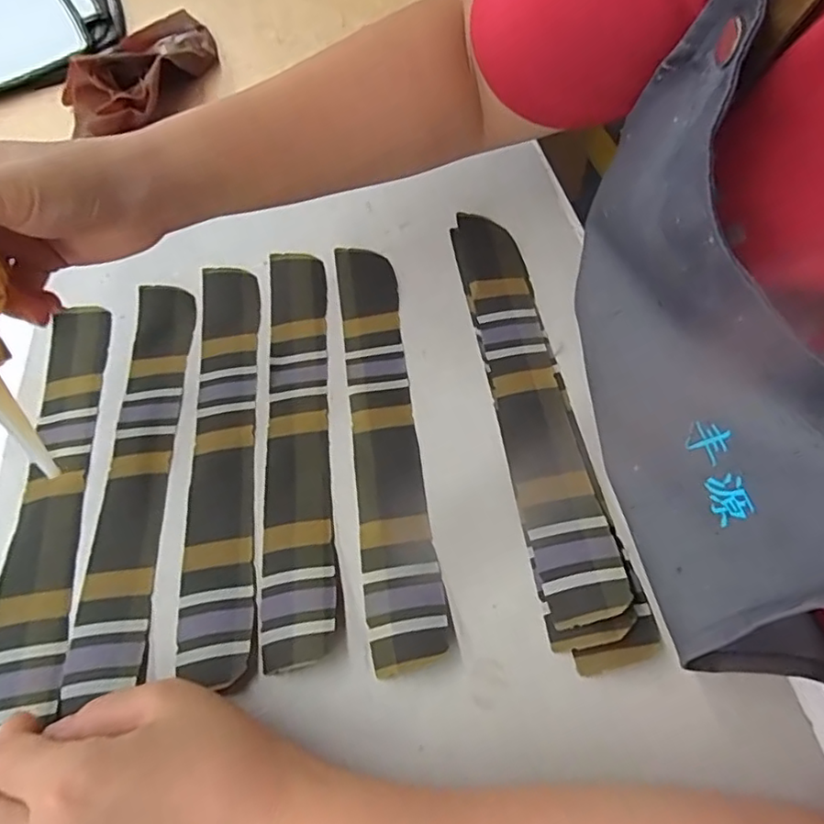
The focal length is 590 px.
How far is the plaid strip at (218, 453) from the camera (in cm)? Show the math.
Opposite edges: (223, 269), (215, 688)
Actual size: about 23.5 cm
Apparent size = sqrt((223 - 215)^2 + (688 - 269)^2) = 419 px
Distance from the camera = focal length * actual size / apparent size = 590 * 23.5 / 419 = 33.1 cm
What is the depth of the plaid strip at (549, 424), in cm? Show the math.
Opposite edges: (467, 215), (594, 625)
Actual size: about 23.7 cm
Apparent size = sqrt((594 - 467)^2 + (625 - 215)^2) = 429 px
Distance from the camera = focal length * actual size / apparent size = 590 * 23.7 / 429 = 32.6 cm
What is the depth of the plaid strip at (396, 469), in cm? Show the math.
Opposite edges: (354, 248), (416, 664)
Actual size: about 23.2 cm
Apparent size = sqrt((416 - 354)^2 + (664 - 248)^2) = 421 px
Distance from the camera = focal length * actual size / apparent size = 590 * 23.2 / 421 = 32.5 cm
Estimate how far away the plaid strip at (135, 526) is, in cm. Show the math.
Opposite edges: (178, 288), (97, 697)
Actual size: about 23.3 cm
Apparent size = sqrt((178 - 97)^2 + (697 - 288)^2) = 417 px
Distance from the camera = focal length * actual size / apparent size = 590 * 23.3 / 417 = 33.0 cm
